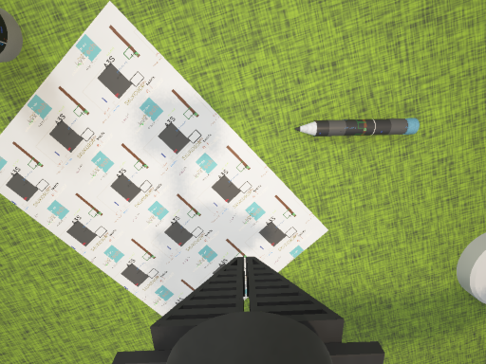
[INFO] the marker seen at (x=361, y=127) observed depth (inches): 9.0
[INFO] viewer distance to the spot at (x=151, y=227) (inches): 10.4
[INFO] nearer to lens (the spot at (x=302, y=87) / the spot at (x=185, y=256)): spot at (x=302, y=87)
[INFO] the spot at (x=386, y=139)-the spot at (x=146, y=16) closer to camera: spot at (x=146, y=16)
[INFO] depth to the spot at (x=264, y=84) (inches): 9.1
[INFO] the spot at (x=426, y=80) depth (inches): 9.3
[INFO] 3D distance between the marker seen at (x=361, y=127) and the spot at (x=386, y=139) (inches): 1.6
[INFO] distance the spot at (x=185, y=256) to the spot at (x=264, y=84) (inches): 7.7
